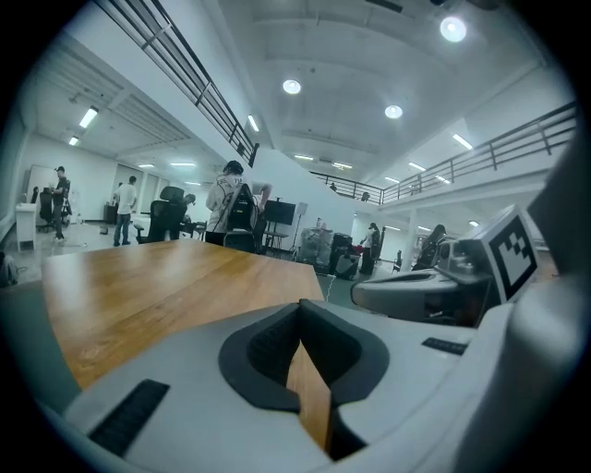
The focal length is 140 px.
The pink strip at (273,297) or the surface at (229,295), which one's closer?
Can't see any pink strip
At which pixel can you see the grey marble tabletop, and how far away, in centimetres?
No grey marble tabletop in view
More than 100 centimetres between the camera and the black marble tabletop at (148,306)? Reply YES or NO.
Not in this picture
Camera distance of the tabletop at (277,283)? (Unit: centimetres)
55 centimetres
